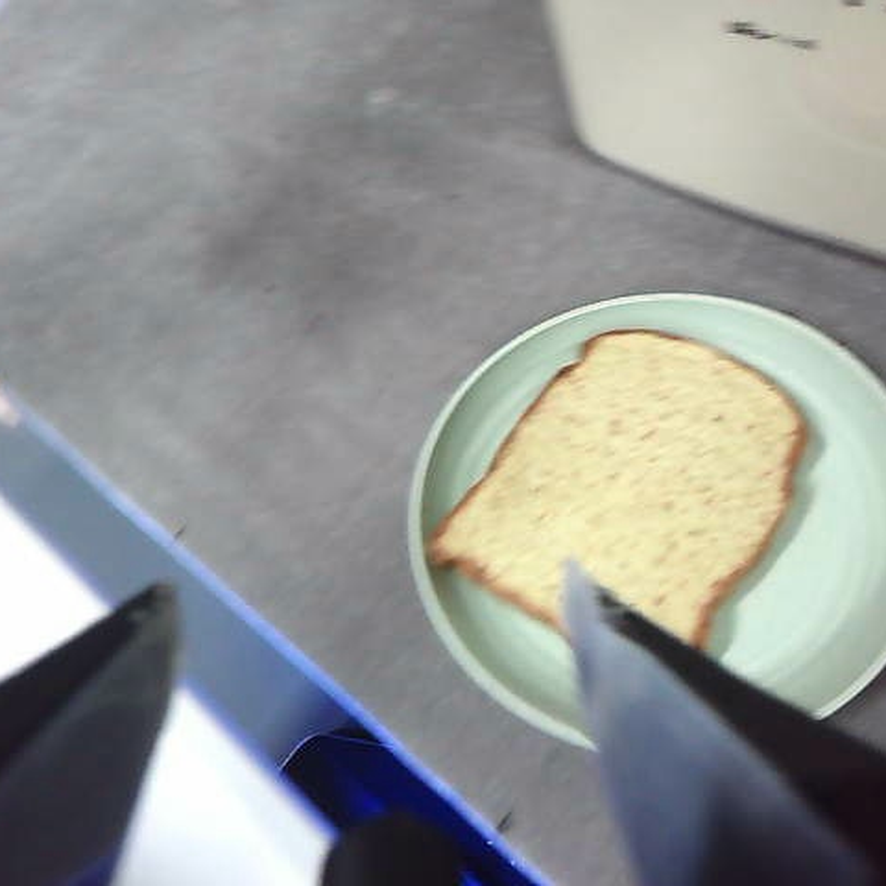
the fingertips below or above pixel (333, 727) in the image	above
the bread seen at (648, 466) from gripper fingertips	24.0 cm
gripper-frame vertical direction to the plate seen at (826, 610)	down
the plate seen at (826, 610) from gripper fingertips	25.3 cm
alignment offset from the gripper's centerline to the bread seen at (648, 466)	11.2 cm to the right, 6.2 cm down
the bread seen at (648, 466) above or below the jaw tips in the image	above
